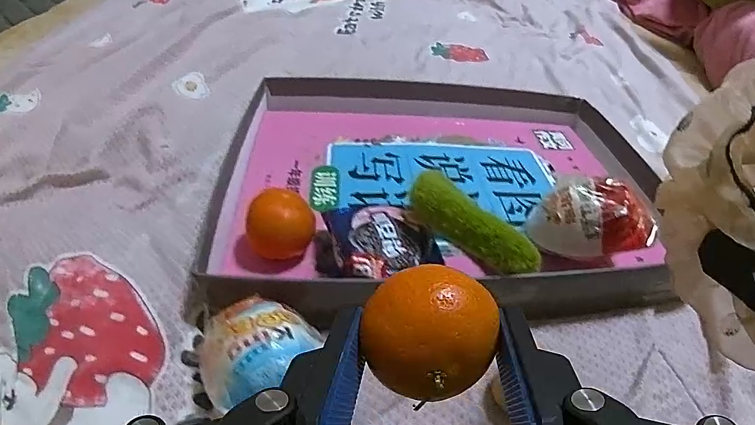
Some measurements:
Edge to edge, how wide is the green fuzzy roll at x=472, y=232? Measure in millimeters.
22 mm
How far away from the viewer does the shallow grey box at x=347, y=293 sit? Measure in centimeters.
19.4 cm
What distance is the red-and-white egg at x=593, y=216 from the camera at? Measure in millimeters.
235 mm
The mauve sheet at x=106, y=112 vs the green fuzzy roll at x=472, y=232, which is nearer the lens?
the green fuzzy roll
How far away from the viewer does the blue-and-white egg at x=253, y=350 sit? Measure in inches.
5.6 in
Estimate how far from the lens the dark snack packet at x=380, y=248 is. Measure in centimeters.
21.3 cm
